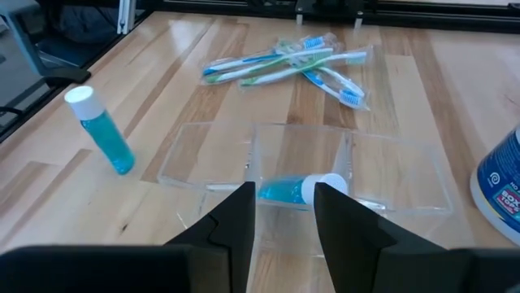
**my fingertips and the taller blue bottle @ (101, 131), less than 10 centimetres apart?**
Nope

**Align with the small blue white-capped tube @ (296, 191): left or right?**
Right

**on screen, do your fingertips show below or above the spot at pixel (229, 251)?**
Above

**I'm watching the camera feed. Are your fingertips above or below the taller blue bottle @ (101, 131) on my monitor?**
Below

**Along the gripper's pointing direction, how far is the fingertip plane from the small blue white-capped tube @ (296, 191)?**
3.8 centimetres

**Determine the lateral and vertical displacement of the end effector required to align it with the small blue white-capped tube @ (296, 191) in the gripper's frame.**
1.1 centimetres right and 2.2 centimetres down

